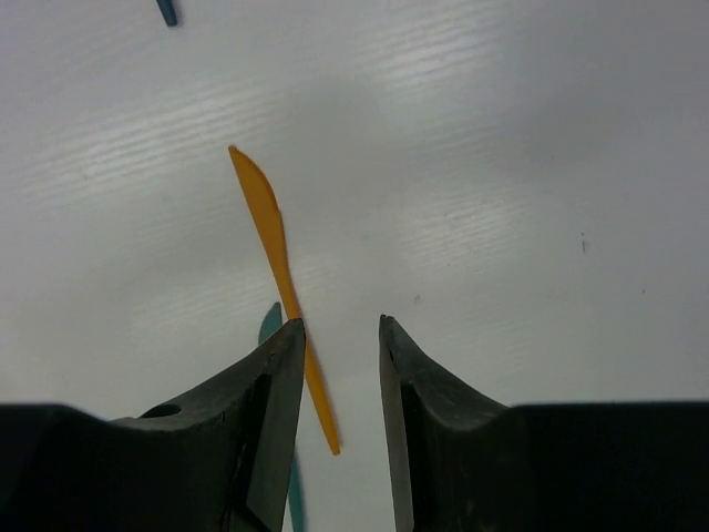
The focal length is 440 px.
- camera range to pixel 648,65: 7.7 inches
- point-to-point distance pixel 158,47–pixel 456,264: 6.8 inches
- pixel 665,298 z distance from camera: 9.4 inches
